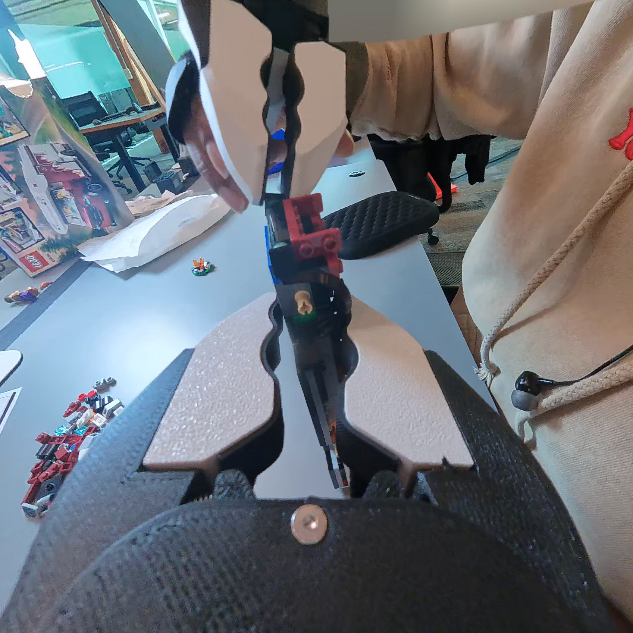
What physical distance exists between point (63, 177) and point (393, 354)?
70.8 cm

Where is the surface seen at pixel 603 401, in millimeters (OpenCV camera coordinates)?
(134, 40, 142)

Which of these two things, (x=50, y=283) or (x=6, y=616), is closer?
(x=6, y=616)

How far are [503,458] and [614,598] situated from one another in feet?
0.56

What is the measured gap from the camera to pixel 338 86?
0.473 ft

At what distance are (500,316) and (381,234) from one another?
222 millimetres

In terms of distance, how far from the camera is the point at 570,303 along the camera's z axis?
6.60 inches

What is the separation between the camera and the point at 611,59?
0.546 ft

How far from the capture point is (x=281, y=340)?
1.048 ft

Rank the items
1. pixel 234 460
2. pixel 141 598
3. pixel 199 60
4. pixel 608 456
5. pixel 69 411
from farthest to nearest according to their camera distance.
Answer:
pixel 69 411, pixel 608 456, pixel 199 60, pixel 234 460, pixel 141 598

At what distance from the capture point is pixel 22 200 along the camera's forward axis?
50.5 cm

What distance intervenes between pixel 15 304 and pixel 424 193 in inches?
51.48

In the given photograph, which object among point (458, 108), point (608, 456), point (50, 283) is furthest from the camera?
point (50, 283)

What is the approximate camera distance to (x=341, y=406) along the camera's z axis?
7.6cm

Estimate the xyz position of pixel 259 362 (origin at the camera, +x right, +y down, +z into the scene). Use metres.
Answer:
(-0.017, 0.014, 0.089)

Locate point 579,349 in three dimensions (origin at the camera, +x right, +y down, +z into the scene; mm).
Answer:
(136, 17, 158)

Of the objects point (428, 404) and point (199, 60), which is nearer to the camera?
point (428, 404)

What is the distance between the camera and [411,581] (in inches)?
1.72

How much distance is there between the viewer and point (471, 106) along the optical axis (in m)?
0.32

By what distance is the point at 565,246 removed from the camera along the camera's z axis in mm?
166

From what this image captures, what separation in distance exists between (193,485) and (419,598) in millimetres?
43

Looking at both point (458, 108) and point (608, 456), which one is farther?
point (458, 108)

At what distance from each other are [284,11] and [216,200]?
1.580ft
